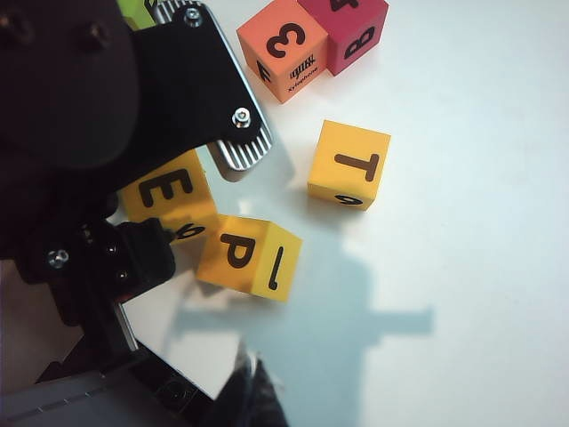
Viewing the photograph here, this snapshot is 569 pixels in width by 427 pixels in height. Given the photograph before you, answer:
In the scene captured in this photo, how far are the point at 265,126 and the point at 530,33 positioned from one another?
1.051ft

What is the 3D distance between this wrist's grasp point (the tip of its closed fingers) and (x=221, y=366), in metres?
0.248

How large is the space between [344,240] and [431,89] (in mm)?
152

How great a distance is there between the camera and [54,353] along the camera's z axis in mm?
1091

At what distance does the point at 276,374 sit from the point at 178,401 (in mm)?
684

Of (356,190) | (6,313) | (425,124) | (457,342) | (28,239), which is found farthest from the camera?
(6,313)

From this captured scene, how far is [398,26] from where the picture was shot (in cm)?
36.3

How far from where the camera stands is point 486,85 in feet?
1.147

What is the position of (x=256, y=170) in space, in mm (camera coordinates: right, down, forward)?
(-29, -36, 349)

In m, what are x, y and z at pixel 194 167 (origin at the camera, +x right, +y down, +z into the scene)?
(-0.061, -0.029, 0.261)

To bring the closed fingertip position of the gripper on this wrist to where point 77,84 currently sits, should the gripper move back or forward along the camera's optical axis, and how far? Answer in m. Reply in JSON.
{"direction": "back", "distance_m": 0.021}

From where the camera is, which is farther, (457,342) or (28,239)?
(457,342)

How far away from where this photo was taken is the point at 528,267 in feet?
1.063

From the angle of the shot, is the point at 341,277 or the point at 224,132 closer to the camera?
the point at 224,132

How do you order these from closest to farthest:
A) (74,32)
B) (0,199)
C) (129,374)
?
1. (74,32)
2. (0,199)
3. (129,374)

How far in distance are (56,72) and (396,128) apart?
0.312 meters

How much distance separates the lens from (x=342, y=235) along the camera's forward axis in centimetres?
33.6

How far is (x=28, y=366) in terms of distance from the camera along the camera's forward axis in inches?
42.89

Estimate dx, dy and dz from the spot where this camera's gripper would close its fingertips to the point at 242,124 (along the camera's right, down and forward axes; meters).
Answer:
(-0.009, -0.070, 0.054)

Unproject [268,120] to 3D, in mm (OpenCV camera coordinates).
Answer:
(-19, -81, 356)

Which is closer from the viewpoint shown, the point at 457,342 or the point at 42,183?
the point at 42,183

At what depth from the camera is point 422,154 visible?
0.343 meters

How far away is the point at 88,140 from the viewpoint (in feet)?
0.249

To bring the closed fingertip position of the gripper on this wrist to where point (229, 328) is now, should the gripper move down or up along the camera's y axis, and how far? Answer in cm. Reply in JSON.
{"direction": "down", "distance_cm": 5.7}

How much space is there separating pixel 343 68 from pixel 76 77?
0.311 metres

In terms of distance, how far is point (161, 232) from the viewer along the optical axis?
180 millimetres

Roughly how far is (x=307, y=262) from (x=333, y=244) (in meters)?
0.027
